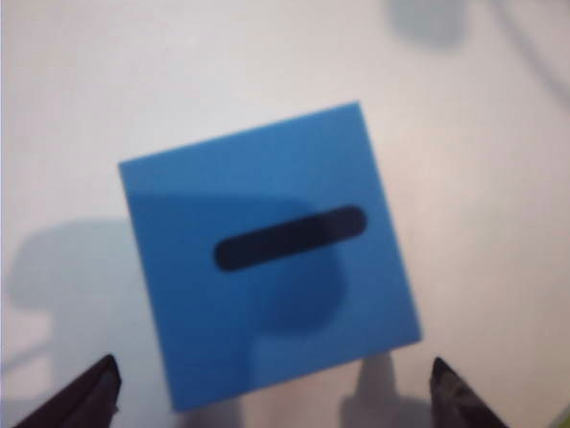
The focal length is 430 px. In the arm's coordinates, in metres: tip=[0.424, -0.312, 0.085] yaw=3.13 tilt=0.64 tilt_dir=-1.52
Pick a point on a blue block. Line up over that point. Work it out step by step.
Blue block: at (270, 265)
Going straight down, the gripper lands at: (272, 373)
Error right in the image ≈ 0.000 m
Error up in the image ≈ 0.024 m
Image right, in the arm's axes = (cos(yaw), sin(yaw)) = (cos(3.13), sin(3.13)) = (-1.000, 0.012)
Image up, in the arm's axes = (-sin(yaw), cos(yaw)) = (-0.012, -1.000)
Move = error right · image right + error up · image up = 0.000 · (-1.000, 0.012) + 0.024 · (-0.012, -1.000) = (0.000, -0.024) m
Target = tip + move = (0.424, -0.312) + (0.000, -0.024) = (0.424, -0.336) m
Length of the move = √(0.000² + (-0.024)²) = 0.024 m
Already lined up (within 0.02 m)? 0.024 ≥ 0.02, so no
